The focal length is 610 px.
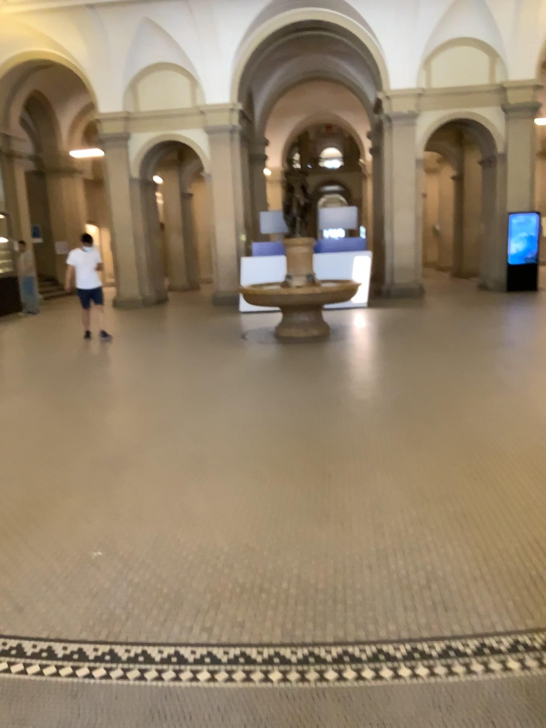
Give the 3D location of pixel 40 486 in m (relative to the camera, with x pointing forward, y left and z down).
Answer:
(3.86, 1.48, 0.78)

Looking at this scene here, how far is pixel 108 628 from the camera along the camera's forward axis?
2389mm

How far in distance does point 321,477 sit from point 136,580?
4.68ft

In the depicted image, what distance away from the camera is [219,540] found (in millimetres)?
3055

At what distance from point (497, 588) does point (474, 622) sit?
0.27 m

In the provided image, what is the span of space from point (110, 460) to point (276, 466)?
1168mm

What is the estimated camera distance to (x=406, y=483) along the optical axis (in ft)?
12.0

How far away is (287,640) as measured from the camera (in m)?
2.26

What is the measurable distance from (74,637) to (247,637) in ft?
2.21

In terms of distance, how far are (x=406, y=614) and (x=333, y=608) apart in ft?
0.94

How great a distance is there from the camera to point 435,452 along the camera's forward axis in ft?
13.6

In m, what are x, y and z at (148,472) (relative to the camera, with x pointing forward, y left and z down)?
(4.02, 0.83, 0.72)

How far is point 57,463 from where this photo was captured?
167 inches

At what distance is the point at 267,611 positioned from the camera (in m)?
2.44

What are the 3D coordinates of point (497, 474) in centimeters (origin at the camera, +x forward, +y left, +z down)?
(369, -134, 68)

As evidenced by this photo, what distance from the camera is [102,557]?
294 centimetres

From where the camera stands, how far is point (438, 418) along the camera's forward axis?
486cm
